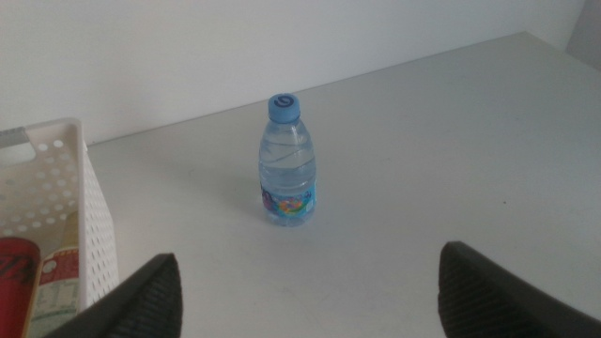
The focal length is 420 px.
**How far to go forward till I'm level with the yellow-labelled bottle at column 61, row 283? A rough figure will do.**
20 cm.

**How much should the claw move across and up or down to aim at the yellow-labelled bottle at column 61, row 283? A rough figure will do.**
Left 21 cm; down 15 cm.

